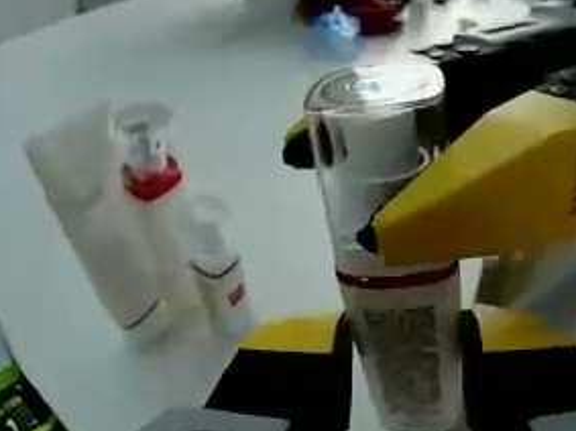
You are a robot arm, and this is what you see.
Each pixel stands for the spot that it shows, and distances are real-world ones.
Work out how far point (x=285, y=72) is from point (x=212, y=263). about 53.5 cm
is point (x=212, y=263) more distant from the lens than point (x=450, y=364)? yes
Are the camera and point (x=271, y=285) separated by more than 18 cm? yes
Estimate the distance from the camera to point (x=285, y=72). about 72.5 cm
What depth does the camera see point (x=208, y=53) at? about 79.1 cm
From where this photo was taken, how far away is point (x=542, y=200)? about 6.7 cm
